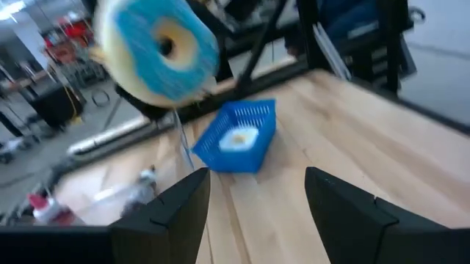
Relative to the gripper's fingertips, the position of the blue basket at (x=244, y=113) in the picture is higher.
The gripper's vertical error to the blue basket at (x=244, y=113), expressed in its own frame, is 6.8 centimeters down.
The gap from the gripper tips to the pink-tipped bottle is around 33.3 centimeters.
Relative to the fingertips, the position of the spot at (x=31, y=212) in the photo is lower.
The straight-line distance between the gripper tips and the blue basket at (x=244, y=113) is 37.4 centimeters.
